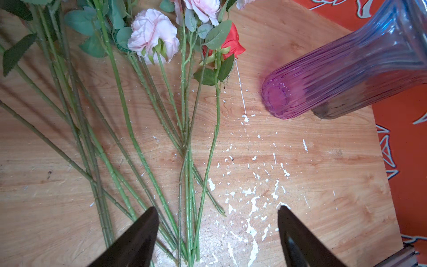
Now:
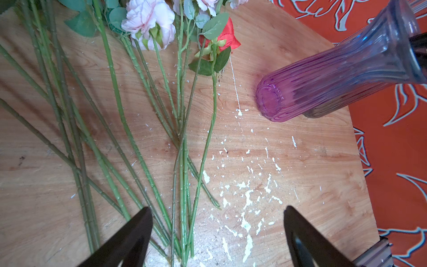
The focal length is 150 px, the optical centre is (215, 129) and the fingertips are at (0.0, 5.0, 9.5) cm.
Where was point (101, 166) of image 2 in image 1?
[113, 178]
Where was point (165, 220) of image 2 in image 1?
[172, 226]
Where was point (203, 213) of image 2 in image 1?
[208, 219]
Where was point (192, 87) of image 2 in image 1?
[196, 97]
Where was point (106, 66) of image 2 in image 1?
[115, 84]
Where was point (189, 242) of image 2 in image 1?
[195, 247]
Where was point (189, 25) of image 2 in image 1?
[192, 37]
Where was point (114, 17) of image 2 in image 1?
[121, 37]
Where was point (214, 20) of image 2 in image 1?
[216, 29]
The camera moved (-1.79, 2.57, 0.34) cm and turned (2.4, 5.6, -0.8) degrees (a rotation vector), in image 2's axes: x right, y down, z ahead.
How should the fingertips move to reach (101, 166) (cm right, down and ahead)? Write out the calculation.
Match in image 1: (113, 178)
Lens distortion: small, but non-square pixels can throw off triangulation
Depth by eye ≈ 17.3 cm
Right of the camera ≈ -13.3 cm
Down from the camera ≈ 4.1 cm
Offset = (right, down, depth) - fingertips = (-13.3, 4.1, 17.3) - (0.0, 5.0, 9.5) = (-13.3, -0.9, 7.8) cm
Would closing now pinch that exact spot? no
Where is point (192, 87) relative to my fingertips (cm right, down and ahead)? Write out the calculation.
Match in image 1: (196, 97)
Lens distortion: small
Without the rotation = (196, 97) rotated by (-2.4, -5.6, 0.8) degrees = (181, 103)
Shift in y = 103 - 87 = 16 px
Pixels from centre = 103 - 129 = -26 px
Depth = (focal length * move down - pixels from centre * move ahead) / shift = (150 * 2.57 - (-26) * 0.34) / 16 = (385.5 - (-8.84)) / 16 = 394.34 / 16 = 24.6 cm
Right of the camera ≈ -3.9 cm
Down from the camera ≈ -6.5 cm
Offset = (right, down, depth) - fingertips = (-3.9, -6.5, 24.6) - (0.0, 5.0, 9.5) = (-3.9, -11.5, 15.1) cm
Would closing now pinch that exact spot? no
